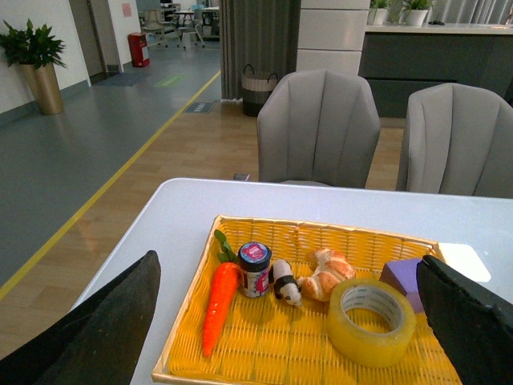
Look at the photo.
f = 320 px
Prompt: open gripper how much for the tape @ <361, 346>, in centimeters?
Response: 10.6cm

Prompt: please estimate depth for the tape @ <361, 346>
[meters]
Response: 0.395m

